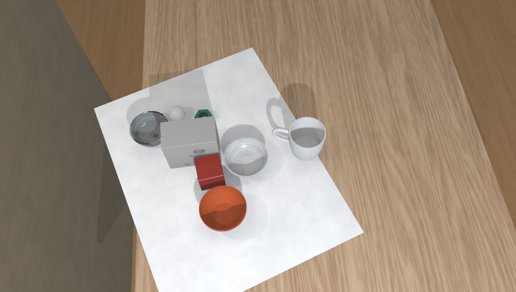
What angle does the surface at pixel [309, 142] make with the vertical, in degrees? About 90°.
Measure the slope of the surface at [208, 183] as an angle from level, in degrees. About 90°.
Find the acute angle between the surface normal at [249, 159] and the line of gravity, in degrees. About 0°.
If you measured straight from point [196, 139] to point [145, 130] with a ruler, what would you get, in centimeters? About 19 cm.
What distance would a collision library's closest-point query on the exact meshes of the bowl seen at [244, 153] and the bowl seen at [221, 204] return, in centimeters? About 3 cm.
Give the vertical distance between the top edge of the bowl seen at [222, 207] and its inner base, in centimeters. About 4 cm.
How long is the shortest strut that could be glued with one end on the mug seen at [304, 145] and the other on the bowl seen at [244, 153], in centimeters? About 3 cm.
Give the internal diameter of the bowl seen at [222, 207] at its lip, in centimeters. About 10 cm.
